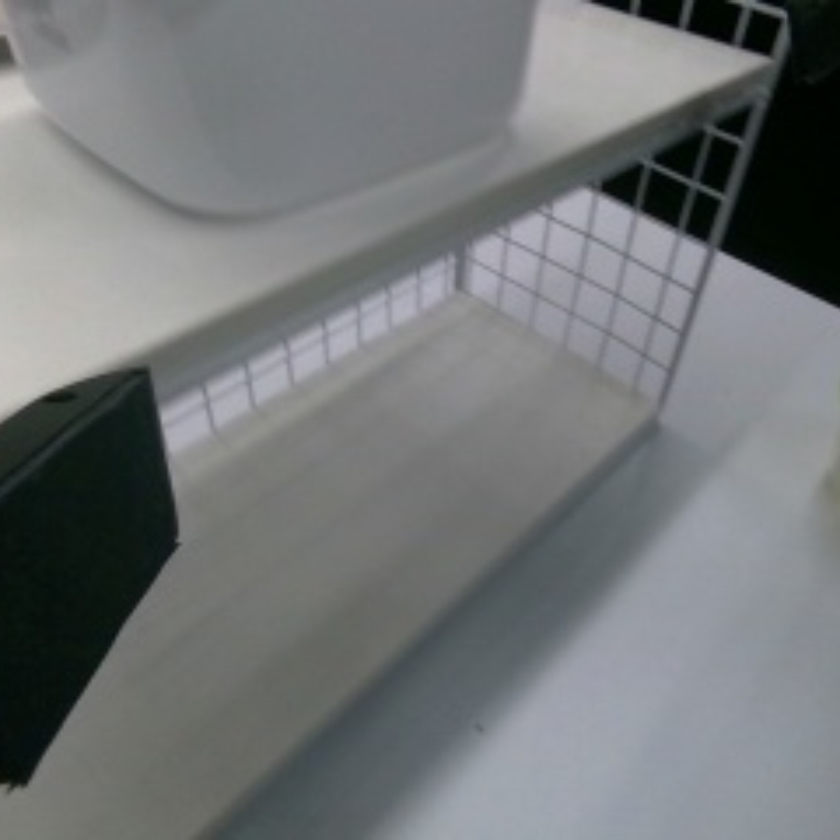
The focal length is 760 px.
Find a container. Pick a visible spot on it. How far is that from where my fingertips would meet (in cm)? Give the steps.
Where the fingertips would meet: pixel (537, 433), depth: about 11.2 cm
Container: pixel (253, 89), depth: about 15.4 cm
Ahead = object depth - fingertip depth = 15.4 - 11.2 = 4.2 cm
Right of the fingertips: about -5.4 cm
Down from the fingertips: about -7.0 cm
Distance = sqrt(ahead^2 + right^2 + down^2) = sqrt(4.2^2 + (-5.4)^2 + (-7.0)^2) = 9.8 cm
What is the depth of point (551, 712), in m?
0.305
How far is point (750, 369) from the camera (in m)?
0.476
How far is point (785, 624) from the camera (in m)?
0.344
